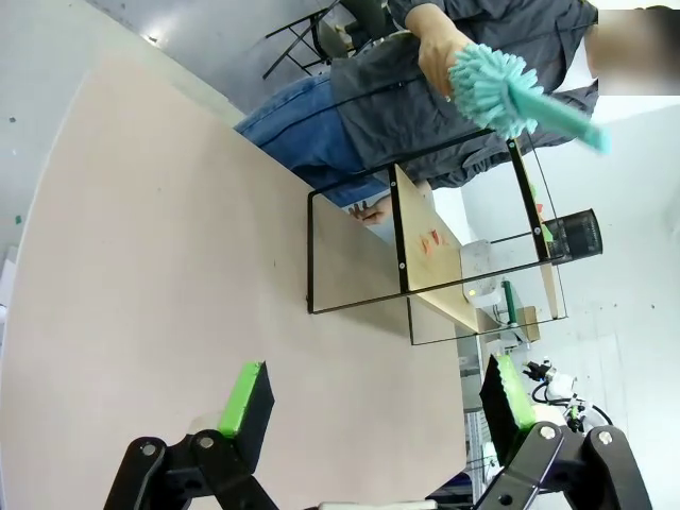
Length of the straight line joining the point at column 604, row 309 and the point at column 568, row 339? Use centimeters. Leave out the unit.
45
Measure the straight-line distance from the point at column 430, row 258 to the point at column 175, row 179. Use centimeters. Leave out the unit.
39
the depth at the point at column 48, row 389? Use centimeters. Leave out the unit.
23
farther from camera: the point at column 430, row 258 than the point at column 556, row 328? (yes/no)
No.
